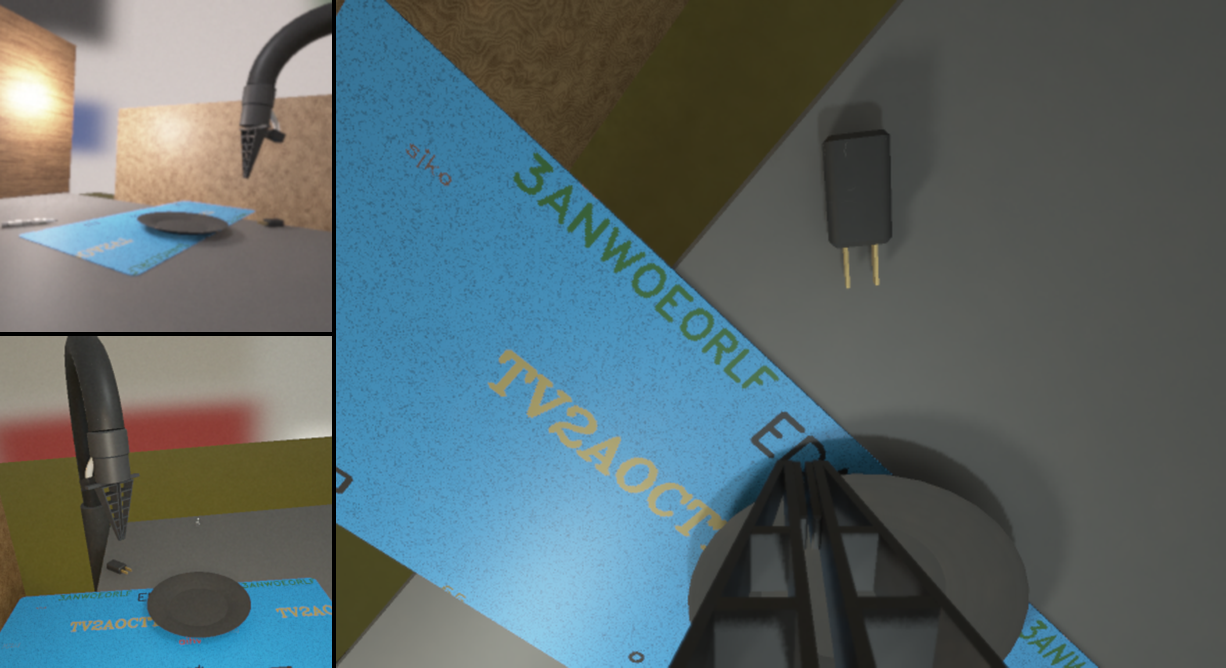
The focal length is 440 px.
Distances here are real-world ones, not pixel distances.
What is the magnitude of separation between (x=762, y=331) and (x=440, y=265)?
0.504 feet

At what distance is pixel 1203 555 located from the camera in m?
0.26

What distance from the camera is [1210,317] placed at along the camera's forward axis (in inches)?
8.27

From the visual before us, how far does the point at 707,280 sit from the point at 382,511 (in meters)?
0.24

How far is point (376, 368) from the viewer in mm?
227

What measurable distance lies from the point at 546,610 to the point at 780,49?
2.805 feet

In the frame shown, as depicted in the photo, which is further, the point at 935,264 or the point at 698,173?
the point at 698,173

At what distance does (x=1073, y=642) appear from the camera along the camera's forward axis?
284 millimetres

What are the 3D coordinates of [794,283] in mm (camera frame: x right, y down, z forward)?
(6, -24, 209)

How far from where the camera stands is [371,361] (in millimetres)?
226

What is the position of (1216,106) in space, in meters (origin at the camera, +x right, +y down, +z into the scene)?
(0.177, -0.092, 0.181)

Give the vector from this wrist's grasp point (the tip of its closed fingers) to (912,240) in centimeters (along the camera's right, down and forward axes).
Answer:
(5.4, -7.8, 8.8)

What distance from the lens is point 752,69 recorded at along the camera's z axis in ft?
2.61

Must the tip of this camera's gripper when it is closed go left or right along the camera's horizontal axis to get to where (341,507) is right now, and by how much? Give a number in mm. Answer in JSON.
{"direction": "left", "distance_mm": 261}

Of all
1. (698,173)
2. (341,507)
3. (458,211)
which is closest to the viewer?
(458,211)

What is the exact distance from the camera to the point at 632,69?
0.78 meters

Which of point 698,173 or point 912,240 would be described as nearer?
point 912,240

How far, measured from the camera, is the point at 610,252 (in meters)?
0.20

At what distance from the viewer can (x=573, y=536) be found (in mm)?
262

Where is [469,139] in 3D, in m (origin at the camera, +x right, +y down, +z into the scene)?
(-0.133, -0.083, 0.190)

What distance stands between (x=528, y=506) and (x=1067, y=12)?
0.35 metres

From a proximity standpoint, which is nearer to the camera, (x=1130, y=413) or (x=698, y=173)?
(x=1130, y=413)

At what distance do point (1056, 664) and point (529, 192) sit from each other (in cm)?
41.3

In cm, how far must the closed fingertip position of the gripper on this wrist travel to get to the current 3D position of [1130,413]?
20.9

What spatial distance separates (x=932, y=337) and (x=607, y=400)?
0.17 metres

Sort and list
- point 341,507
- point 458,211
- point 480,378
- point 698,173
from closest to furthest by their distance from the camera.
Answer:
1. point 458,211
2. point 480,378
3. point 341,507
4. point 698,173
